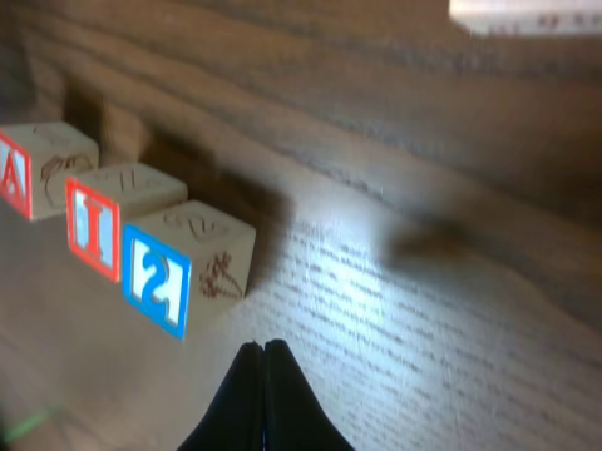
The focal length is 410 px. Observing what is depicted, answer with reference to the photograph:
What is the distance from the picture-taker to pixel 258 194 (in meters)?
0.125

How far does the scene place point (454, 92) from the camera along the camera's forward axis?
9.1 centimetres

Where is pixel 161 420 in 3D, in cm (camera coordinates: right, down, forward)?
(-6.9, 9.6, 19.3)

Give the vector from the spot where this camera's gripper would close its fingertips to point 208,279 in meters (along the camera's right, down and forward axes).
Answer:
(-0.016, -0.019, 0.022)

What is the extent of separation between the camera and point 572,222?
8.7 centimetres

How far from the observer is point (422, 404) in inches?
4.57

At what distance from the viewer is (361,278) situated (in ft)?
0.376

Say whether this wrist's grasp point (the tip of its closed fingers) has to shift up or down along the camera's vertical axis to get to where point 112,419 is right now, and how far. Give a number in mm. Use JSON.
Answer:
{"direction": "down", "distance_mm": 77}

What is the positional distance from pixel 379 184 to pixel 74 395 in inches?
9.55

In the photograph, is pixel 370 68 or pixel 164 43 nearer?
pixel 370 68

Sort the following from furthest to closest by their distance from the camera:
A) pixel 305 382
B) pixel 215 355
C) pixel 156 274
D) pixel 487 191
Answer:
pixel 215 355, pixel 156 274, pixel 487 191, pixel 305 382

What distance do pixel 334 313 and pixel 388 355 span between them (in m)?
0.019

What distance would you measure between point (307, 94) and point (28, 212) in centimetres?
11.8

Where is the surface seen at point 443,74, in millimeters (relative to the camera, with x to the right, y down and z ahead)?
(30, -33, 91)

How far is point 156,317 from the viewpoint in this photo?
0.120m

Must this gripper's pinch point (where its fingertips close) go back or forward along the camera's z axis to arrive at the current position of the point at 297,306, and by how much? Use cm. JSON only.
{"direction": "forward", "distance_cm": 3.5}

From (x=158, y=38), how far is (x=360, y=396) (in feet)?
0.429

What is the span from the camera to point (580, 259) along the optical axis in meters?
0.088

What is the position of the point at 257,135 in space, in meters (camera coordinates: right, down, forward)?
(-0.013, -0.026, 0.119)

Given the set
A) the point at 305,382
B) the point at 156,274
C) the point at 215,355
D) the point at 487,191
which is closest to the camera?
the point at 305,382

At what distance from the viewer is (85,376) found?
226 mm

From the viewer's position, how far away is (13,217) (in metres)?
0.222

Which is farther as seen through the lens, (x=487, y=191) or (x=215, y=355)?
(x=215, y=355)

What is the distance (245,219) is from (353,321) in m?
0.046

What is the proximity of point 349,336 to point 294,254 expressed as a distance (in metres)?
0.029

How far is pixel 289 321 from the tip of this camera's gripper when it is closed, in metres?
0.039

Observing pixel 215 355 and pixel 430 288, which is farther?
pixel 215 355
